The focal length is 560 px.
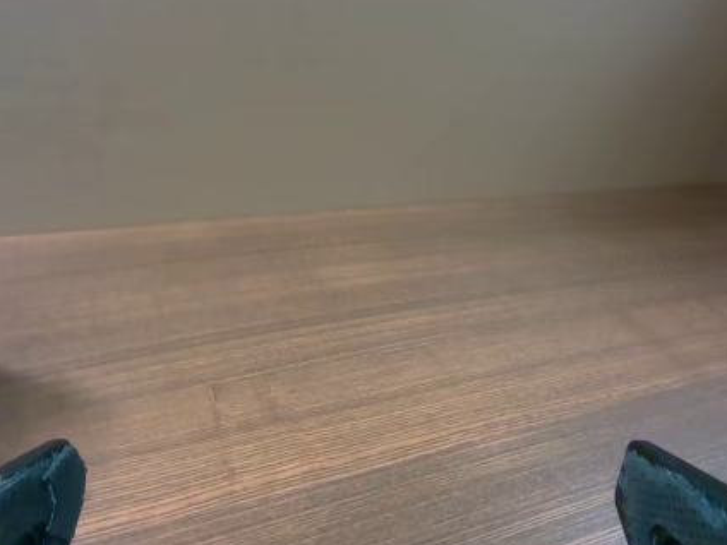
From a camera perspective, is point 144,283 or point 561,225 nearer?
point 144,283

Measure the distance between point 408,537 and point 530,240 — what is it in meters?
0.435

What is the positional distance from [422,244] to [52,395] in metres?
0.386

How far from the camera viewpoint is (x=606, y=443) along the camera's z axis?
0.365m

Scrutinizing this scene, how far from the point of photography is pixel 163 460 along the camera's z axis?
31.7 cm

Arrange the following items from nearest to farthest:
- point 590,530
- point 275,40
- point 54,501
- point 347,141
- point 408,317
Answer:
point 54,501
point 590,530
point 408,317
point 275,40
point 347,141

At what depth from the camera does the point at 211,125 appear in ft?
1.845

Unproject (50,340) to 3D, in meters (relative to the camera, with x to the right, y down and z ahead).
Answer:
(-0.230, 0.050, 0.402)

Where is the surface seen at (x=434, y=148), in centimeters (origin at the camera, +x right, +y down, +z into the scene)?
(8.7, -15.2, 68.3)

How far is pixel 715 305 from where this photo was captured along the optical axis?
0.553m

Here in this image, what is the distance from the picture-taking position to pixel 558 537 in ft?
0.981

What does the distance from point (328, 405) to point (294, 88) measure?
34.9 cm

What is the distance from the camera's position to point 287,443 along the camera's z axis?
33.8cm

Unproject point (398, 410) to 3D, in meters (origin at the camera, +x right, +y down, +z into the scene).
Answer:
(0.023, 0.092, 0.373)

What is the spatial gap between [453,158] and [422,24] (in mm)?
169

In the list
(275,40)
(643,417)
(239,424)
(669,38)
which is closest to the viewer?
(239,424)

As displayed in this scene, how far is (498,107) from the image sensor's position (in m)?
0.688

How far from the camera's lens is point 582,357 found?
1.479 ft

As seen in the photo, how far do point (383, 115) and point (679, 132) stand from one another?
501 millimetres

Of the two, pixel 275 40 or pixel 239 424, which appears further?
pixel 275 40

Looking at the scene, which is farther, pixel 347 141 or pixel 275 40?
pixel 347 141

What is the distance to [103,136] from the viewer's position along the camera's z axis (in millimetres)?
527

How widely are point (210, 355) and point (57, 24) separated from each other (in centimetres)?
31.7
